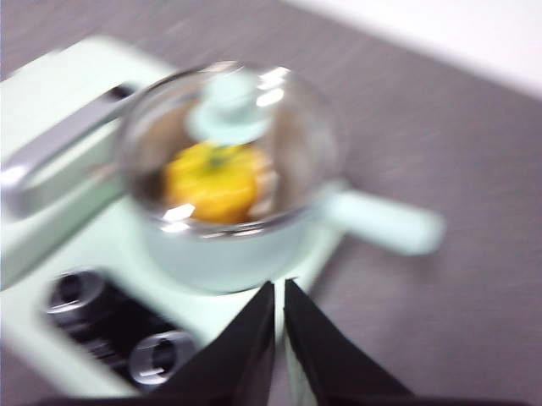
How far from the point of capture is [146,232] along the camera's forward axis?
25.8cm

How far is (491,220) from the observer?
0.425 meters

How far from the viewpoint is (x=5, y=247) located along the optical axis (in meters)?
0.267

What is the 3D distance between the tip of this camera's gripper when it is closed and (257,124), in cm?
14.6

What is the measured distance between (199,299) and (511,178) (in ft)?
1.309

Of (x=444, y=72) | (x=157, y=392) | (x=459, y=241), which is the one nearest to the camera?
(x=157, y=392)

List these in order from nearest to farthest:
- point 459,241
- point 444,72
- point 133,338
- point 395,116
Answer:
point 133,338, point 459,241, point 395,116, point 444,72

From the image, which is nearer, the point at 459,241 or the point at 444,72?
the point at 459,241

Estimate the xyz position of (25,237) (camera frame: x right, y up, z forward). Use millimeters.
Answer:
(-181, -26, 275)

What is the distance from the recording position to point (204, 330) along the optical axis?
0.907ft

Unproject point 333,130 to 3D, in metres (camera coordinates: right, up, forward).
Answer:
(0.041, 0.052, 0.280)

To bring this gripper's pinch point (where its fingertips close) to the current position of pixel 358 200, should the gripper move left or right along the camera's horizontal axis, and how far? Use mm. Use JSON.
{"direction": "right", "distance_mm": 58}

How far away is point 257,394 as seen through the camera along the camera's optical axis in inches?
3.51

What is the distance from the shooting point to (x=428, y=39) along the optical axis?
0.624 metres

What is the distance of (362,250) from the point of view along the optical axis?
0.390 m

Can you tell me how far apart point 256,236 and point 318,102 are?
12.0 centimetres

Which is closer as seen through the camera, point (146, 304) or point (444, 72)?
point (146, 304)

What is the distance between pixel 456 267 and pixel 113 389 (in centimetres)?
32.2

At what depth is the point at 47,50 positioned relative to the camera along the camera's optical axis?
1.785ft

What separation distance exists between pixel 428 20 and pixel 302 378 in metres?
0.655

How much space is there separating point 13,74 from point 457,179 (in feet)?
1.628

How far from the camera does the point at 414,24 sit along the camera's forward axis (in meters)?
0.620

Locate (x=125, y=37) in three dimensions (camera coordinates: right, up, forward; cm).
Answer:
(-22.8, 24.7, 57.6)

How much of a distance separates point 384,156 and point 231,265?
11.22 inches

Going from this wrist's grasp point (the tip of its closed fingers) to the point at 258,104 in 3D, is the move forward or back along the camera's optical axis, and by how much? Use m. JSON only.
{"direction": "forward", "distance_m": 0.125}

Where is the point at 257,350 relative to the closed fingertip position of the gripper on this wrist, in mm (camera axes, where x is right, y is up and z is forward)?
(-5, -3, -40)

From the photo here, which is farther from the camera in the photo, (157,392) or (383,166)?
(383,166)
